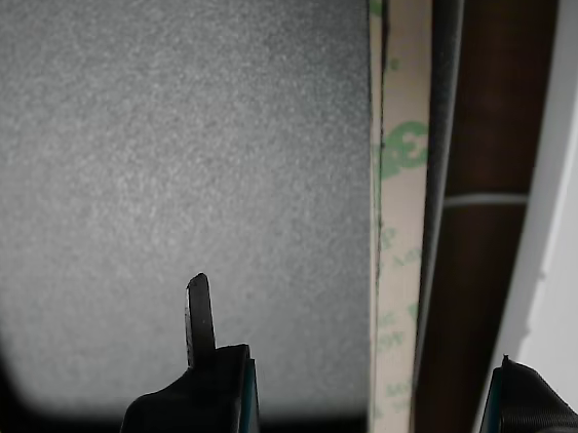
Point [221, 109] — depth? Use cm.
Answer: I'd estimate 18.9 cm.
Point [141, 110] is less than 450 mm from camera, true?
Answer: yes
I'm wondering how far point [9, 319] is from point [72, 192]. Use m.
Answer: About 0.060 m.
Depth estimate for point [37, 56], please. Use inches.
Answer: The camera is 7.1 in from point [37, 56].
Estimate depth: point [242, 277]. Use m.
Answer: Looks like 0.216 m.
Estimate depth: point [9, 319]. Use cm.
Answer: Approximately 22.7 cm.
